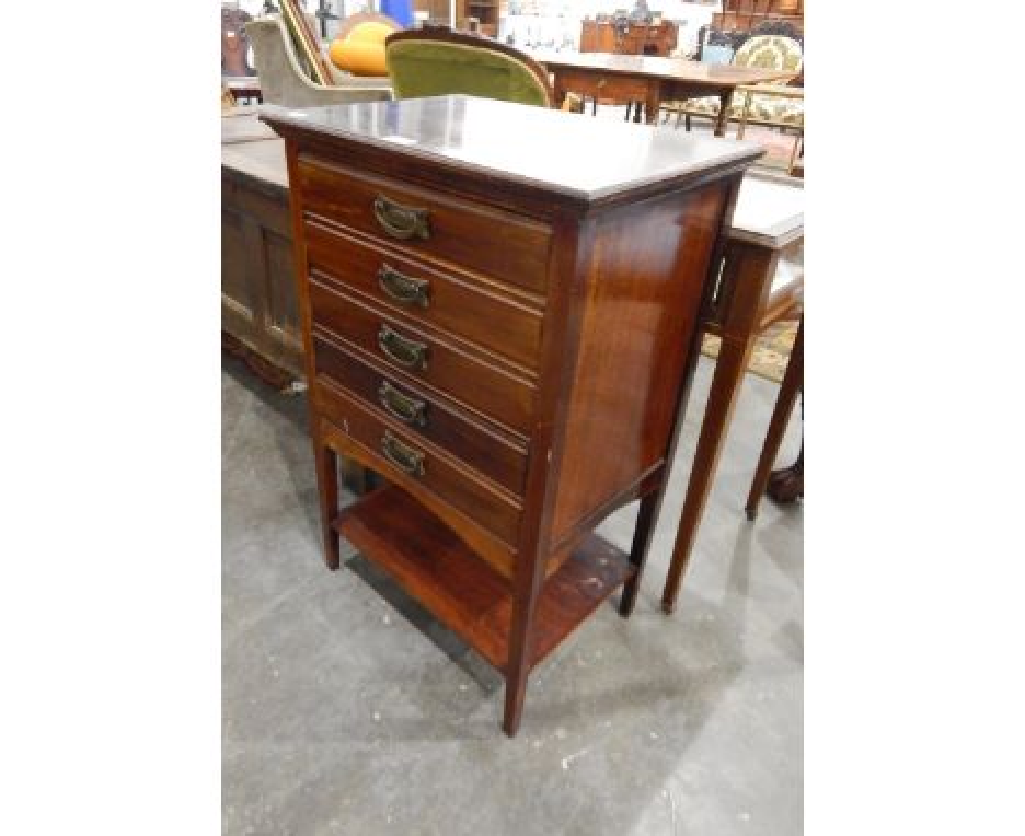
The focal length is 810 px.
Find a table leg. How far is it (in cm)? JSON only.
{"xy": [719, 399], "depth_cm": 145.2}
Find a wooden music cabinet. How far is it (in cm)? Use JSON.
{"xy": [500, 346], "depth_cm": 112.7}
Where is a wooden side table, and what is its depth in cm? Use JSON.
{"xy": [741, 329], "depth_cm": 135.3}
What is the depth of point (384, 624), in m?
1.679
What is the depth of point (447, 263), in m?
1.132
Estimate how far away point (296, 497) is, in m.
2.033
